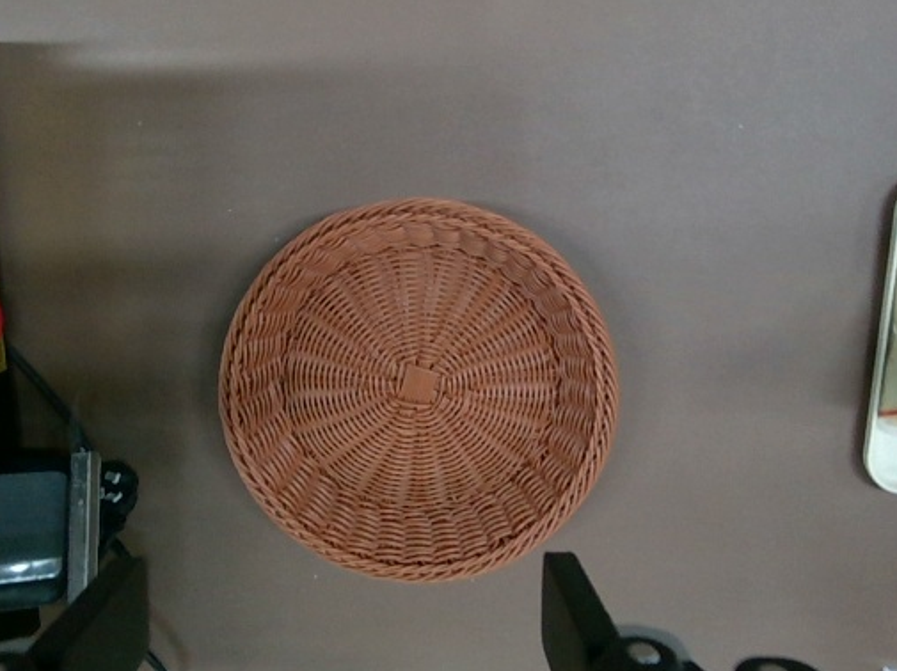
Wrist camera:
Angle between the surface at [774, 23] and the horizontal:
0 degrees
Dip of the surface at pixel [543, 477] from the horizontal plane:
53 degrees
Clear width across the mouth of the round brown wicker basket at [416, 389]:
0.27 metres
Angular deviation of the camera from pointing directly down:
13 degrees
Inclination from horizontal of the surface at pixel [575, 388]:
59 degrees
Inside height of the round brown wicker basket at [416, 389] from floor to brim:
0.05 metres
